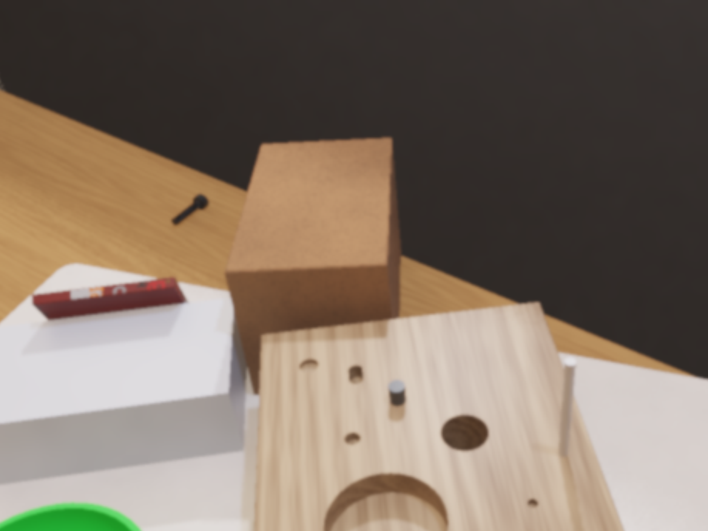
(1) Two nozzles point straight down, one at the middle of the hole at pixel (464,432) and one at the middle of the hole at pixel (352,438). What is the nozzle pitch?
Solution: 48 mm
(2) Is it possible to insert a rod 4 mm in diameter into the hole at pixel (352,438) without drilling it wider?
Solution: yes
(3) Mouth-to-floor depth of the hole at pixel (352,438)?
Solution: 5 mm
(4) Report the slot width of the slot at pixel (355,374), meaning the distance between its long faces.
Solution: 7 mm
